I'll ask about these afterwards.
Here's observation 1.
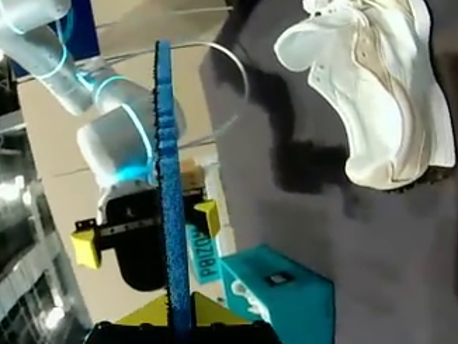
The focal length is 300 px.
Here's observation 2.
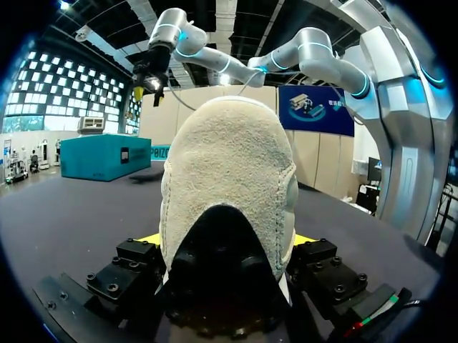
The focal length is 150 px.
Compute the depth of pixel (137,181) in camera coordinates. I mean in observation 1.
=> 41.6 cm, roughly.
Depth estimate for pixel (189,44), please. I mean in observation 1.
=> 215.9 cm.
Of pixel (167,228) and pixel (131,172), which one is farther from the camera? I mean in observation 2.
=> Pixel (131,172) is more distant.
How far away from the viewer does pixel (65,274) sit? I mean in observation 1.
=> I'd estimate 616.7 cm.
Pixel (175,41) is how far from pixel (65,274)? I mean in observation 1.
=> Roughly 643.3 cm.
